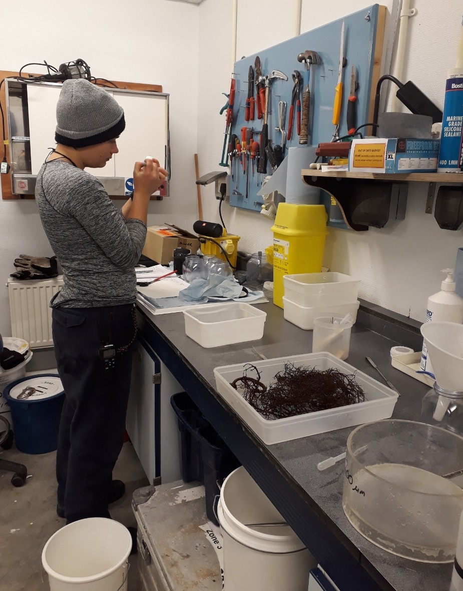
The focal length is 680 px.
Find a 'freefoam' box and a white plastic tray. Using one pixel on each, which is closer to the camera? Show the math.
'freefoam' box: at (394, 155), depth ≈ 174.3 cm
White plastic tray: at (308, 420), depth ≈ 157.2 cm
Depths: 157.2 < 174.3
Closer to the camera: white plastic tray
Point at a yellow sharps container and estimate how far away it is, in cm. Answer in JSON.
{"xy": [297, 242], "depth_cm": 230.0}
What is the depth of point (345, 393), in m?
1.68
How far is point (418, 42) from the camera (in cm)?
198.8
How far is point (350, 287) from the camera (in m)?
2.17
